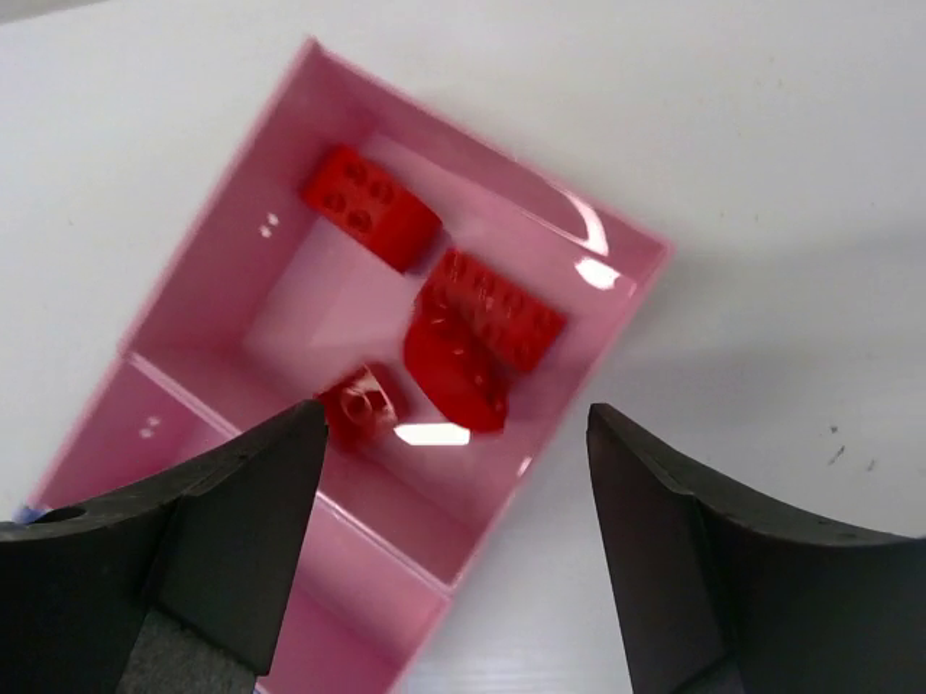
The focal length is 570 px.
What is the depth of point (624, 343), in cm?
26.9
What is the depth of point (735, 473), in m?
0.26
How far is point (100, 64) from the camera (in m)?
0.33
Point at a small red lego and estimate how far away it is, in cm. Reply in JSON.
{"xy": [365, 404], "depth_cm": 26.8}
